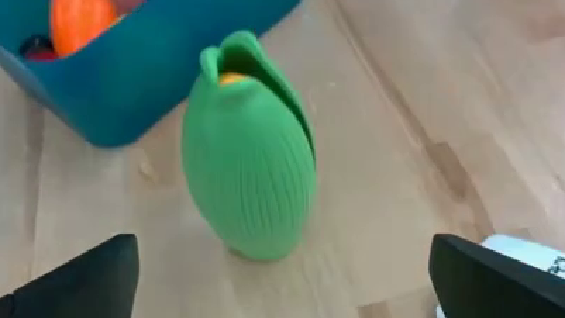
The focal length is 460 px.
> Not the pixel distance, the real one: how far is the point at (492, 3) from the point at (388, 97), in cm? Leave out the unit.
9.8
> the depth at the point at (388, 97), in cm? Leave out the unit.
23.8
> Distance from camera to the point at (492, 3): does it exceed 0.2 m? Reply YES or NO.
YES
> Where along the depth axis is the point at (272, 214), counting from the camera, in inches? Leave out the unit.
6.3
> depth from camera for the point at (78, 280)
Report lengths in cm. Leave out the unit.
7.4
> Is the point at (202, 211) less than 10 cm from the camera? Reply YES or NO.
NO
